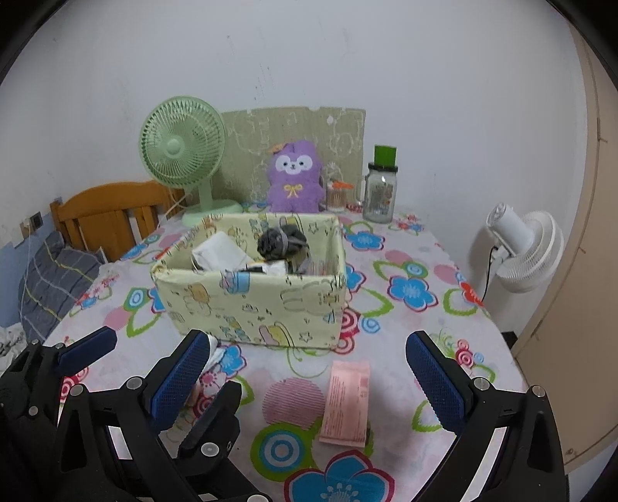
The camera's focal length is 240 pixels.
From this vantage point, how far off is the pink flat packet? A rough figure will do. Approx. 7 in
From this vantage point, how far off is the grey sock ball? A rough figure will do. Approx. 11 in
From this vantage point, how far off is the pale yellow fabric box? A rough figure will do. Approx. 8 in
Check whether the width of the grey sock ball is under 2 in. Write 1 for yes and 0 for no. 1
